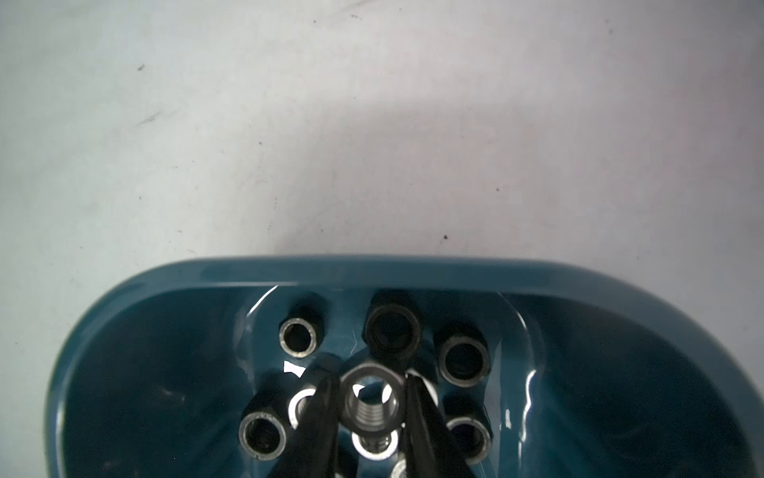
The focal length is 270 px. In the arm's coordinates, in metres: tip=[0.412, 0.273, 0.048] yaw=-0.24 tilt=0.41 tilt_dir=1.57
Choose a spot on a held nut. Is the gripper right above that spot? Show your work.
Held nut: pixel (371, 400)
Going straight down, the gripper lands at: (377, 391)
Error right in the picture ≈ -0.002 m
Error up in the picture ≈ -0.006 m
Picture right, in the arm's axes = (cos(yaw), sin(yaw)) = (cos(-0.24), sin(-0.24)) = (0.971, -0.238)
Picture up, in the arm's axes = (-sin(yaw), cos(yaw)) = (0.238, 0.971)
Move = error right × picture right + error up × picture up = -0.002 × (0.971, -0.238) + (-0.006) × (0.238, 0.971) = (-0.003, -0.005) m
Goal = tip + move = (0.412, 0.273) + (-0.003, -0.005) = (0.409, 0.268) m
Distance to move = √((-0.003)² + (-0.005)²) = 0.006 m
Lined up (within 0.02 m)? 0.006 < 0.02, so yes
